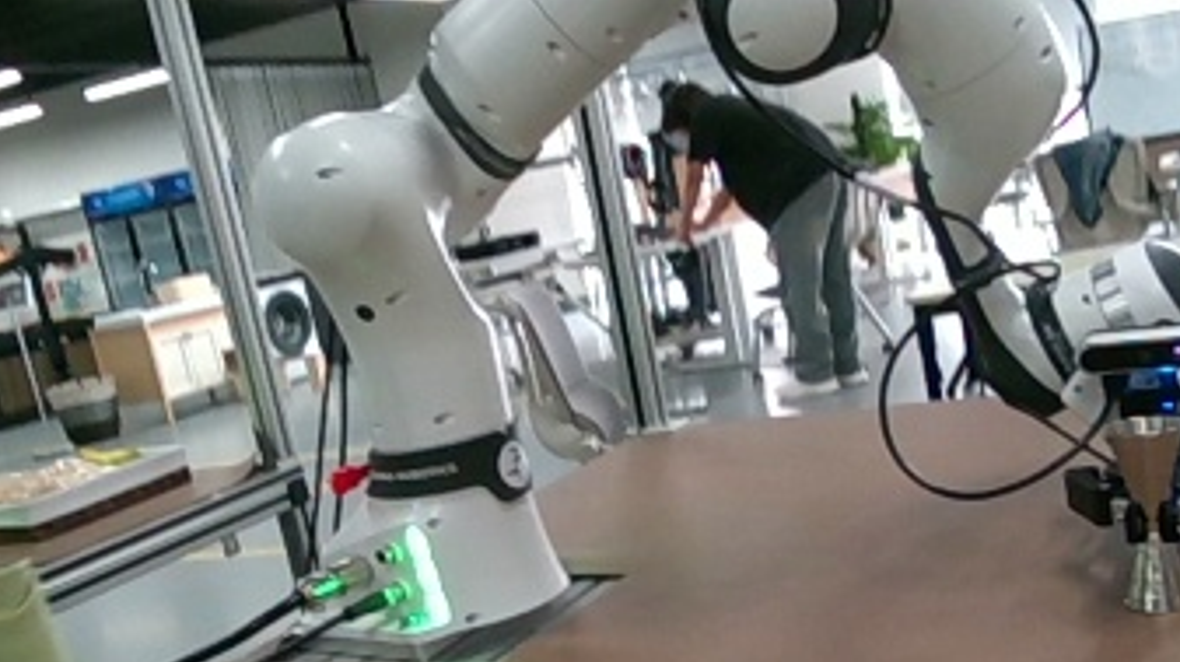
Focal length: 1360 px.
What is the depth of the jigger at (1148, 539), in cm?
85.0
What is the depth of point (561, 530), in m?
1.307
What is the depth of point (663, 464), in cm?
150.9
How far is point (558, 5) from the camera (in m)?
0.898
